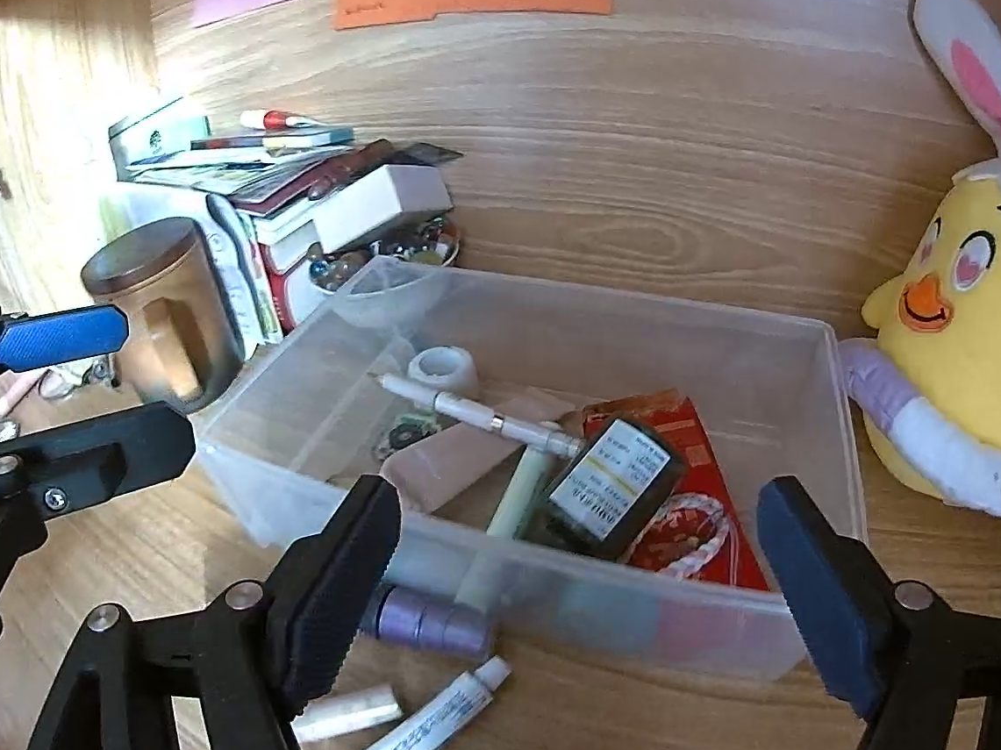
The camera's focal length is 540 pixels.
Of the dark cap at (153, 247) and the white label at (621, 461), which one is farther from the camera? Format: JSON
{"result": "dark cap"}
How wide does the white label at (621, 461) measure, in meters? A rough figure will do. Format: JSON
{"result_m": 0.03}
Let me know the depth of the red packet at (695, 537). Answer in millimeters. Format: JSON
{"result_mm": 225}
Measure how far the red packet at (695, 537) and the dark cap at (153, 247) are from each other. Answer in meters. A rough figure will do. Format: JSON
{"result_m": 0.34}
